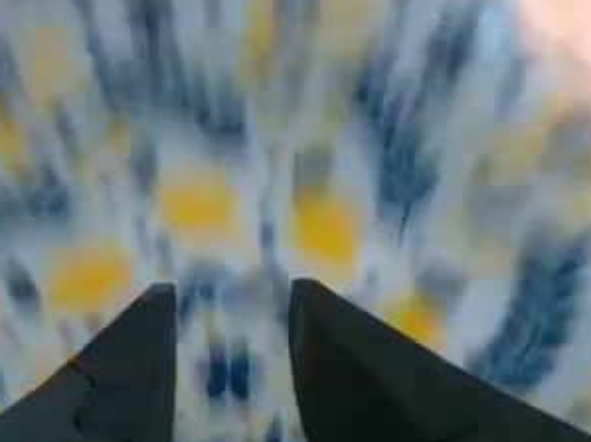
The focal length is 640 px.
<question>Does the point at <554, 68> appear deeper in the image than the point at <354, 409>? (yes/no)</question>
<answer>yes</answer>
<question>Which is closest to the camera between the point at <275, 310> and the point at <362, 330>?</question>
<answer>Looks like the point at <362, 330>.</answer>
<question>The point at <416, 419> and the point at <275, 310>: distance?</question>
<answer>About 22.6 cm.</answer>
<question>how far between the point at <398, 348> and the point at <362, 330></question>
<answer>Roughly 0.6 cm.</answer>
